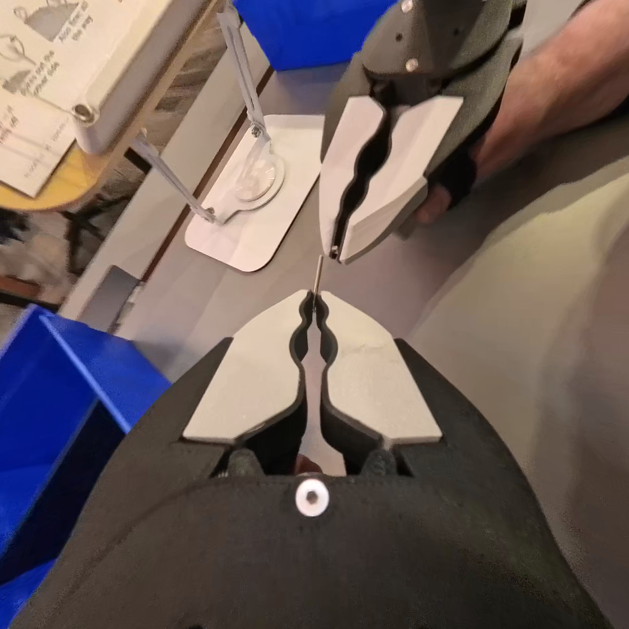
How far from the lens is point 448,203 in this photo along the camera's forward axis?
153mm

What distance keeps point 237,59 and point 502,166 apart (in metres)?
0.283

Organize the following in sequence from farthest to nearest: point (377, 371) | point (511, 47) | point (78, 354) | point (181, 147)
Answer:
point (181, 147) > point (78, 354) > point (511, 47) > point (377, 371)

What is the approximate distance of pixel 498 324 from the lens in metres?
0.197

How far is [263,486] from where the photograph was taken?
0.051m

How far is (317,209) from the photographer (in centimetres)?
30.2

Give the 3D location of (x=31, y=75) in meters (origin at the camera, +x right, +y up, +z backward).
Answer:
(-0.183, 0.155, -0.171)

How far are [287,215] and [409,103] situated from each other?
0.182 meters

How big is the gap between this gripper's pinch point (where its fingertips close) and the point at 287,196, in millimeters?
227

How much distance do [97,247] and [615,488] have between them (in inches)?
98.13

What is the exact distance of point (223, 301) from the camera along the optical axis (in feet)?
1.035

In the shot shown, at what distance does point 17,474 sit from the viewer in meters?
0.314

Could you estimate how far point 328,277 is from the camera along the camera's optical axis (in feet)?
0.879

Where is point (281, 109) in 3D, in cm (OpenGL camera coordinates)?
(-4.8, 30.1, -38.7)

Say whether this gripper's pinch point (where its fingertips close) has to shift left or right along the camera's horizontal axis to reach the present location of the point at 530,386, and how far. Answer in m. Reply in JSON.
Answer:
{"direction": "right", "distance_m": 0.147}

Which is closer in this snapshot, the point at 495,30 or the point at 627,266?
the point at 495,30

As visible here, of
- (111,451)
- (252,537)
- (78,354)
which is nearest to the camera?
(252,537)

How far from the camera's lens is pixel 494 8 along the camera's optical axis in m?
0.123

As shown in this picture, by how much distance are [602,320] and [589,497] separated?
0.109m

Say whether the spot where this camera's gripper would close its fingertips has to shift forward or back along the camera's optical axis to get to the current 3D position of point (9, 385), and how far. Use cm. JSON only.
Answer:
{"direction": "forward", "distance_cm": 14.4}

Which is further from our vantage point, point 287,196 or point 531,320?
point 287,196

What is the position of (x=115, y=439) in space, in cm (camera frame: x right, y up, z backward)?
(-19.5, -12.3, -25.9)

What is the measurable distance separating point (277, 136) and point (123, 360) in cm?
34.3

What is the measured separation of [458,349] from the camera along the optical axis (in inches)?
7.98

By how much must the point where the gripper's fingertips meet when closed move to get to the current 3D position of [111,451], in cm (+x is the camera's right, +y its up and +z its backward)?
(-20.1, -14.6, -11.8)

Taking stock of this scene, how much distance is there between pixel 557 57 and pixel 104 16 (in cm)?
29.3

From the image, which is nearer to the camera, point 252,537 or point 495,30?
point 252,537
